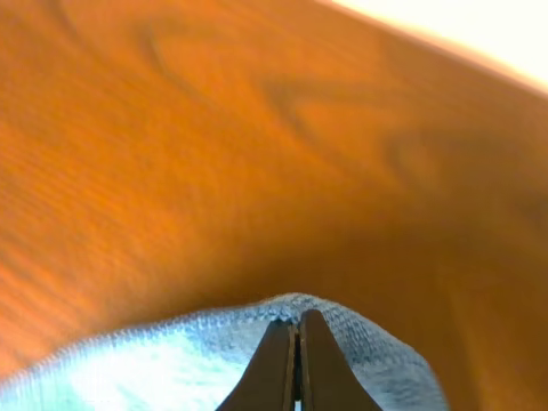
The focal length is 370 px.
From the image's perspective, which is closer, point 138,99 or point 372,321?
point 372,321

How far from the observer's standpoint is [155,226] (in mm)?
244

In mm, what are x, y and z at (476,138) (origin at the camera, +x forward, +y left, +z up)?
(273, -154, 51)

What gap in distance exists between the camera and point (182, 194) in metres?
0.251

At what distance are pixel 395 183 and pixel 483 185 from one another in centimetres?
6.6

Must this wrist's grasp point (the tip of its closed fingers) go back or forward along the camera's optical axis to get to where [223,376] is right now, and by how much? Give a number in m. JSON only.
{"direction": "forward", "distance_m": 0.124}

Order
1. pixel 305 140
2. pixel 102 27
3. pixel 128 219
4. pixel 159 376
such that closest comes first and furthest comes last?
pixel 159 376
pixel 128 219
pixel 305 140
pixel 102 27

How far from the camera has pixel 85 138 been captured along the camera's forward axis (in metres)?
0.260

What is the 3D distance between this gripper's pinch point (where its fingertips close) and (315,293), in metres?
0.143

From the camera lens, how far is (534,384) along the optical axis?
0.222m

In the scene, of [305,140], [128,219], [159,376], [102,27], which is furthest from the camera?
[102,27]

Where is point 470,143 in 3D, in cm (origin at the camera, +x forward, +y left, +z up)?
(27.1, -14.9, 4.7)

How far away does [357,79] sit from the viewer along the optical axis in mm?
284

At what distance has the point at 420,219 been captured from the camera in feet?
0.826

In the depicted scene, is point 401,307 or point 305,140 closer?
point 401,307

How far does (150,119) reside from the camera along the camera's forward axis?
267mm

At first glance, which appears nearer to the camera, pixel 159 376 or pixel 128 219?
pixel 159 376

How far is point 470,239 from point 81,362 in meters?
0.258

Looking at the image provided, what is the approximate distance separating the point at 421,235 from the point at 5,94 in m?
0.307

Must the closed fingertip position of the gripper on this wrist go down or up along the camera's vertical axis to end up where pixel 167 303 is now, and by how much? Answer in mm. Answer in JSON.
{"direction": "down", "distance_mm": 25}

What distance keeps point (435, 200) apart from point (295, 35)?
6.62 inches

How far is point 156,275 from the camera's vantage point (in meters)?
0.235

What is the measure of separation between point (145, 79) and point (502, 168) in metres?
0.273

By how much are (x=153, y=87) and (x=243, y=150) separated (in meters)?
0.083

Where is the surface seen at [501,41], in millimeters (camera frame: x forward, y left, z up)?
(277, -178, 128)

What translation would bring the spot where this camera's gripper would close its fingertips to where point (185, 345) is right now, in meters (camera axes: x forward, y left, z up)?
(0.128, 0.057, -0.049)

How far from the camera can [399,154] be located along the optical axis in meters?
0.266
